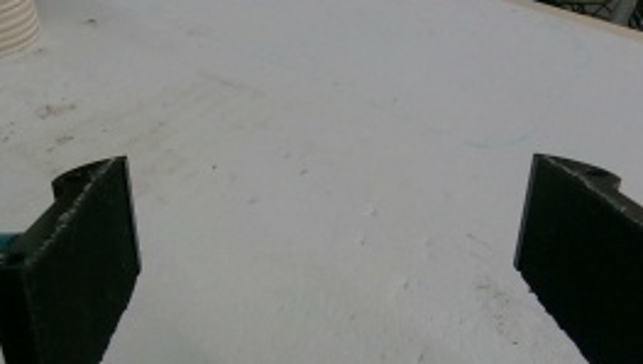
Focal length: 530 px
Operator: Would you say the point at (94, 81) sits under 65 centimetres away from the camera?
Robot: Yes
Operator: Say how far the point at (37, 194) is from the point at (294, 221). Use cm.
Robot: Roughly 12.1 centimetres
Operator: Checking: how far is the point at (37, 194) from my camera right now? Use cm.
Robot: Roughly 23.9 centimetres
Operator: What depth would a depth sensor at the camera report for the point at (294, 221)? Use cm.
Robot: Roughly 23.8 centimetres
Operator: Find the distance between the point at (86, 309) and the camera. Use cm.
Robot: Roughly 8.5 centimetres
